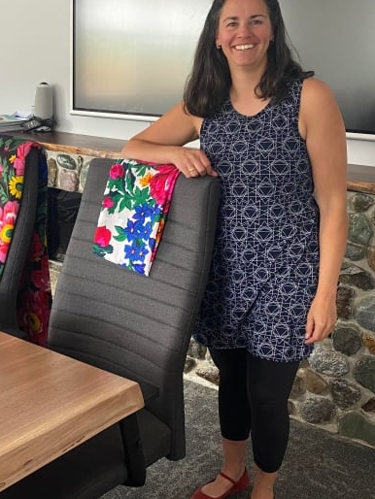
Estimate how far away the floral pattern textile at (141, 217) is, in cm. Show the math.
Edge pixels: (146, 163), (118, 266)
Real span: about 26.7 cm
Apparent span = sqrt((146 - 118)^2 + (266 - 163)^2) = 107 px
Focal length: about 650 px
Depth = focal length * real span / apparent span = 650 * 26.7 / 107 = 162.2 cm
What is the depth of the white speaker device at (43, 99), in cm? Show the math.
Edge pixels: (45, 82), (43, 120)
Real span: about 19.9 cm
Apparent span = sqrt((45 - 43)^2 + (120 - 82)^2) = 38 px
Depth = focal length * real span / apparent span = 650 * 19.9 / 38 = 340.4 cm
